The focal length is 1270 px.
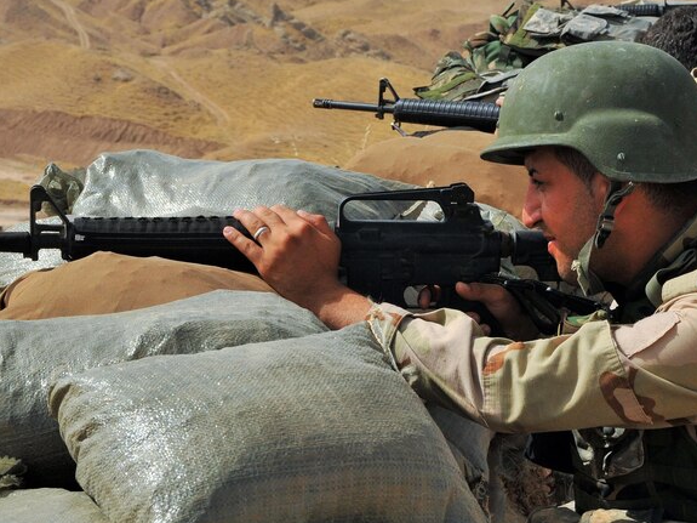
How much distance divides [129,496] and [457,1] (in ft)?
111

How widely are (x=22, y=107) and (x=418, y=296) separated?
22.1m

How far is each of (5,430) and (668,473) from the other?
4.01 ft

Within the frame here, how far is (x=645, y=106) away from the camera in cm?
231

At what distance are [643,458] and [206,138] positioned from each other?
786 inches

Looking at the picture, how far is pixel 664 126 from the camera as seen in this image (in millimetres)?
2295

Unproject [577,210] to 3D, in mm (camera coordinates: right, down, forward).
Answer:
(423, -94, 2348)

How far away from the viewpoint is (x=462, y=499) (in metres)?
2.20

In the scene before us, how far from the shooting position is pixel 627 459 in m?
2.35

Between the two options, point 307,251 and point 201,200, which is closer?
point 307,251

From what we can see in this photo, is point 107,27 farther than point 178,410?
Yes

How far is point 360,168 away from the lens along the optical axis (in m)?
4.73

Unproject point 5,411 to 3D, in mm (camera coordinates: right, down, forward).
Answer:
(-621, 272, 2308)

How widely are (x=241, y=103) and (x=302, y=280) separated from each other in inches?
850

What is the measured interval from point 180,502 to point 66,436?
0.32 m

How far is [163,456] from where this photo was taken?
1.94 m

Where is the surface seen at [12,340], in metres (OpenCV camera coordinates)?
(-0.64, 0.15, 2.43)

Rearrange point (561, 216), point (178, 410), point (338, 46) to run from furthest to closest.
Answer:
1. point (338, 46)
2. point (561, 216)
3. point (178, 410)

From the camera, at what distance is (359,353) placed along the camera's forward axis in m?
2.27

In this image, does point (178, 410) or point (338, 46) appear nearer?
point (178, 410)

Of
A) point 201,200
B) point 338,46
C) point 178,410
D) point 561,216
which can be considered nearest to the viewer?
point 178,410

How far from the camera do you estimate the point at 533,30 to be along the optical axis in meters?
6.97

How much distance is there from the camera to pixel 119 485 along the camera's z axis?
1.96 m
